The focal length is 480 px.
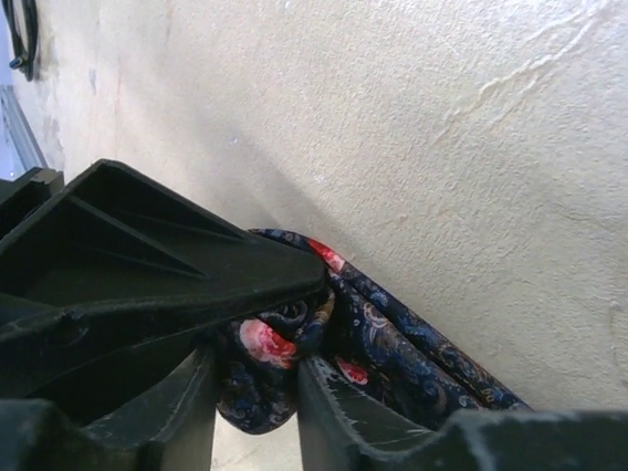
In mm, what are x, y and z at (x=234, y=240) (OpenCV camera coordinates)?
(-26, 2, 152)

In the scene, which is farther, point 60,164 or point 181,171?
point 60,164

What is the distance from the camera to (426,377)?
131mm

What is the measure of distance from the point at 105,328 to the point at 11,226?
0.05 metres

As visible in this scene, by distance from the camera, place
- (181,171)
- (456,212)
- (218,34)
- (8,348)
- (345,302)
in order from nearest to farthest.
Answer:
(8,348)
(456,212)
(345,302)
(218,34)
(181,171)

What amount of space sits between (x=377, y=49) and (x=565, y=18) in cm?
4.6

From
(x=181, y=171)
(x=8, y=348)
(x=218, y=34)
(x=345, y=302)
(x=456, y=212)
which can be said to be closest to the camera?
(x=8, y=348)

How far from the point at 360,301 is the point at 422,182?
41 mm

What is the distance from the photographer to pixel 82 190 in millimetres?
137

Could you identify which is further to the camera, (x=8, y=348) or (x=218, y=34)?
(x=218, y=34)

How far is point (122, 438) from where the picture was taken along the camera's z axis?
0.224 feet

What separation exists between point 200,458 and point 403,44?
105 mm

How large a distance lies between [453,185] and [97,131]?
29.6 cm

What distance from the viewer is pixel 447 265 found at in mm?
125

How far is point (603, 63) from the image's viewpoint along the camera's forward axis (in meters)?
0.09

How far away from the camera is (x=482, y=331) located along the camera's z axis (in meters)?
0.12

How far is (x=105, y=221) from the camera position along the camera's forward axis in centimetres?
13.0

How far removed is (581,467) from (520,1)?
3.60 inches

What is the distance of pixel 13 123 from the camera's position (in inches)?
24.81

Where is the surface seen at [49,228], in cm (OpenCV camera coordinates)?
(-7.2, -0.2, 12.3)

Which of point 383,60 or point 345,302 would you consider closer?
point 383,60

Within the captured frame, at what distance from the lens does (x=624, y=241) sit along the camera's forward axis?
0.09 metres

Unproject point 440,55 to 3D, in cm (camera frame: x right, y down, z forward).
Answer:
(2.9, -4.1, 11.3)
